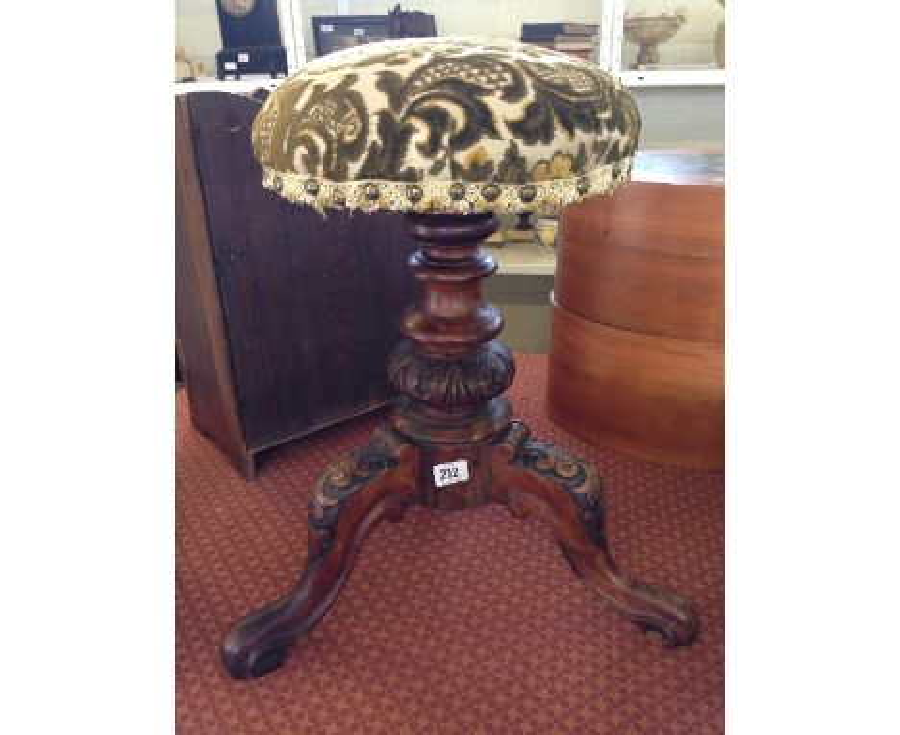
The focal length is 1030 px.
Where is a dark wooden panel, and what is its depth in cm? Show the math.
Pixel: (202, 308)
Edges: (175, 101), (245, 474)
Apparent size = √((245 − 175)² + (474 − 101)²) = 380 px
Actual size ≈ 47.6 cm
Distance = focal length × actual size / apparent size = 1030 × 47.6 / 380 = 129.0 cm
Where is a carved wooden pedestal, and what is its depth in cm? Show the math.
Pixel: (452, 441)
Edges: (256, 676), (495, 218)
Apparent size = √((495 − 256)² + (676 − 218)²) = 517 px
Actual size ≈ 51.0 cm
Distance = focal length × actual size / apparent size = 1030 × 51.0 / 517 = 101.6 cm
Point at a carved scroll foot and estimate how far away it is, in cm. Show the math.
Pixel: (329, 551)
Edges: (239, 678), (402, 441)
Apparent size = √((402 − 239)² + (678 − 441)²) = 288 px
Actual size ≈ 28.3 cm
Distance = focal length × actual size / apparent size = 1030 × 28.3 / 288 = 101.2 cm
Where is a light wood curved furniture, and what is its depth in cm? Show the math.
Pixel: (645, 314)
Edges: (637, 453), (652, 152)
Apparent size = √((652 − 637)² + (453 − 152)²) = 301 px
Actual size ≈ 38.1 cm
Distance = focal length × actual size / apparent size = 1030 × 38.1 / 301 = 130.4 cm
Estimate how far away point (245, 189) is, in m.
1.21
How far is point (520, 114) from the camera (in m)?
0.79
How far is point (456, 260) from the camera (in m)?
0.95
